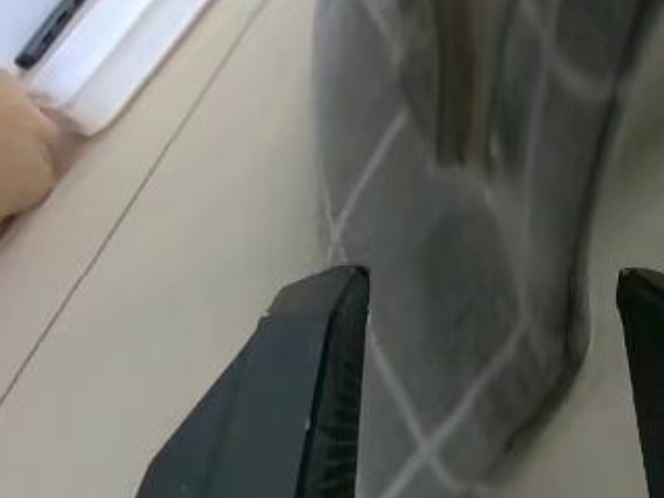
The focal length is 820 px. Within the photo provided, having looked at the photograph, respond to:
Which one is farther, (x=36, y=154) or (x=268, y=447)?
(x=36, y=154)

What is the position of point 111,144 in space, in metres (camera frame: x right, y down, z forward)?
(-0.100, -0.048, 0.391)

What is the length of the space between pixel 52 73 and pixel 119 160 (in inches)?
3.97

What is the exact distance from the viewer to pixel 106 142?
15.57 inches

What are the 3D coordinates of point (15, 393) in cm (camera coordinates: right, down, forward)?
(-10.4, 4.8, 28.5)

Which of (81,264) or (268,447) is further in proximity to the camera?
(81,264)

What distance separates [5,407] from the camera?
0.927ft

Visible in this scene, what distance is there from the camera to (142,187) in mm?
328

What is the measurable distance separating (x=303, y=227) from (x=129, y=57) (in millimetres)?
214

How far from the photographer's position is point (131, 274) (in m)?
0.280

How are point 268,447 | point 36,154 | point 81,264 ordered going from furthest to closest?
point 36,154, point 81,264, point 268,447

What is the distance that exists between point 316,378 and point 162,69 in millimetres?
359

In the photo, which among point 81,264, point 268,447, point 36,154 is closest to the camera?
point 268,447

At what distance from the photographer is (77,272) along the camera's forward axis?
31.5 centimetres

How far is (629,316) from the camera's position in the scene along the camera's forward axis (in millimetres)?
99

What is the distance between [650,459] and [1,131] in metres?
0.363

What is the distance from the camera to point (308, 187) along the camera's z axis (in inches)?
9.06

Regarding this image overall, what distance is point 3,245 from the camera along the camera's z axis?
410 mm

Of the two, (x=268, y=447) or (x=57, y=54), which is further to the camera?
(x=57, y=54)

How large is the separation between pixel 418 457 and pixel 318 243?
0.285ft

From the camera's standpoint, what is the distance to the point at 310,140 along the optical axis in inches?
9.80

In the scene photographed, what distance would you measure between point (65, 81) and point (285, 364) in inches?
14.82

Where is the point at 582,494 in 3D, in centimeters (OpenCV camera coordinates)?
(3.3, 3.3, 10.5)
